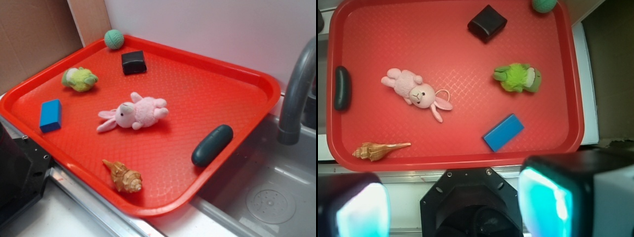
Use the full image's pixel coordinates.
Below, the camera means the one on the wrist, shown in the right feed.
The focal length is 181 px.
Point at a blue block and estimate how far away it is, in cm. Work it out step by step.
Pixel: (503, 132)
Edges: (488, 145), (518, 120)
Span in the image = √((518 - 488)² + (145 - 120)²) = 39 px
Real span ≈ 6.3 cm
Depth = focal length · real span / span in the image = 181 · 6.3 / 39 = 29.2 cm
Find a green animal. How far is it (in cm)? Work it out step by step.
Pixel: (518, 77)
Edges: (493, 78), (541, 78)
Span in the image = 541 - 493 = 48 px
Real span ≈ 7.1 cm
Depth = focal length · real span / span in the image = 181 · 7.1 / 48 = 26.8 cm
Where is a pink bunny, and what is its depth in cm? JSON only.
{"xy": [412, 92], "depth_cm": 26.5}
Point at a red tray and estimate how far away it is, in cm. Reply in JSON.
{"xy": [453, 163], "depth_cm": 28.3}
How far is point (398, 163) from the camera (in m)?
0.29
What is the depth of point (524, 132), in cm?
29.8
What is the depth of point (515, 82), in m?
0.27
